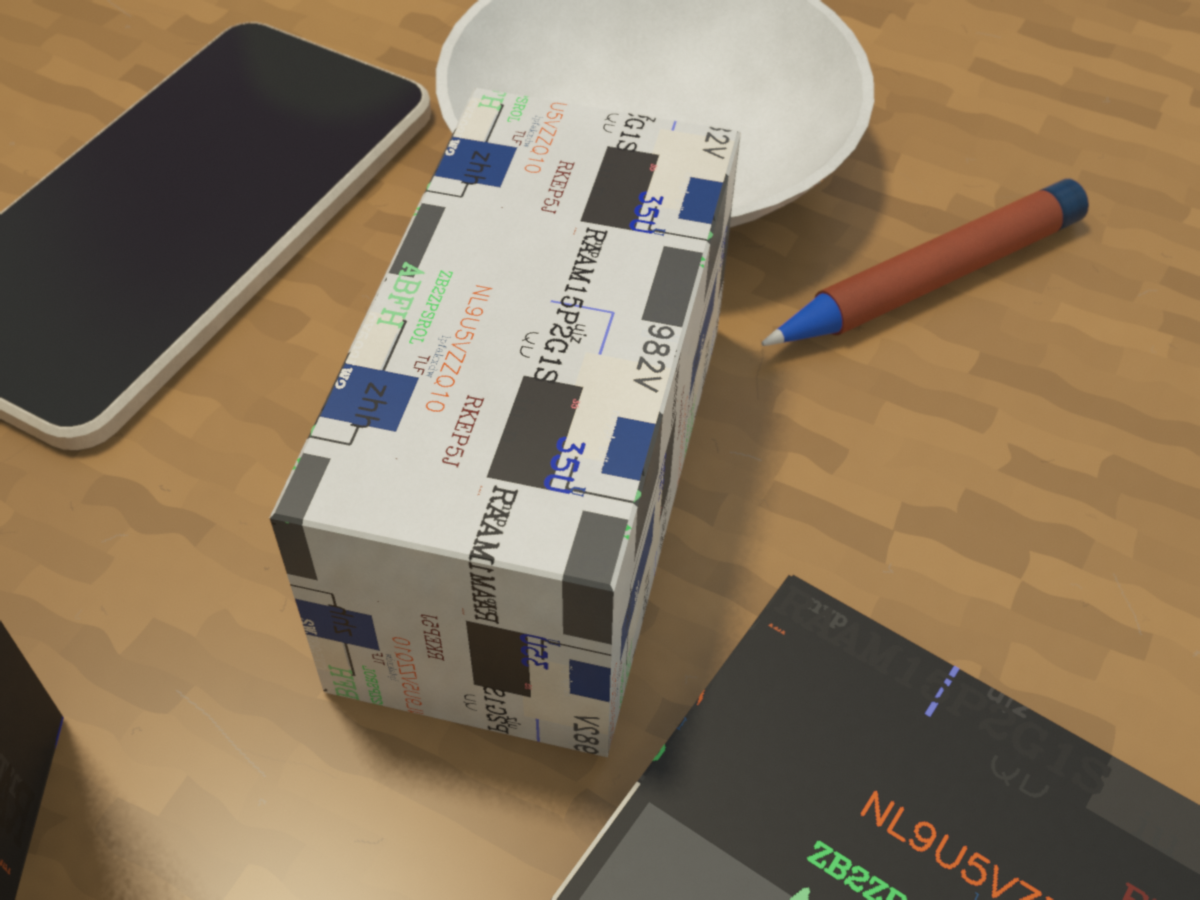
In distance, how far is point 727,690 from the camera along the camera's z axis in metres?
0.282

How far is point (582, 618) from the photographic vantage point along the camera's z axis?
0.809 ft

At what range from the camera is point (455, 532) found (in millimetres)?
243

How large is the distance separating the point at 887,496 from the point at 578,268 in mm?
102

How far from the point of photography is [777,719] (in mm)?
278

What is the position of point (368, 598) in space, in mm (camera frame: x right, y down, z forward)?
(-44, 28, 260)

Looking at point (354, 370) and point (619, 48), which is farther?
point (619, 48)

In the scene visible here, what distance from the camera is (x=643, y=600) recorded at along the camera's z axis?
0.301 meters

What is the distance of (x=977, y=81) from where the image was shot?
1.418 ft

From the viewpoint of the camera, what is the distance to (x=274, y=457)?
338 mm

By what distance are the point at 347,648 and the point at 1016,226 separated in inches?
8.53

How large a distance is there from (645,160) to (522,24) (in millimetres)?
132

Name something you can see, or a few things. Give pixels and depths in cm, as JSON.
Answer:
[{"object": "phone", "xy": [181, 221], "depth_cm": 37.7}, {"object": "bowl", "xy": [682, 75], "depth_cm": 42.5}]

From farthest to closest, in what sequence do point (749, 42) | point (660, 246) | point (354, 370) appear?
1. point (749, 42)
2. point (660, 246)
3. point (354, 370)

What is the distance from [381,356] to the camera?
0.880ft

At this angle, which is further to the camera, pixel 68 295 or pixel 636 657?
pixel 68 295

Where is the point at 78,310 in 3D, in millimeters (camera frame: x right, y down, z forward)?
(-136, -36, 356)

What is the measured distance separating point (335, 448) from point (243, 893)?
0.092 m
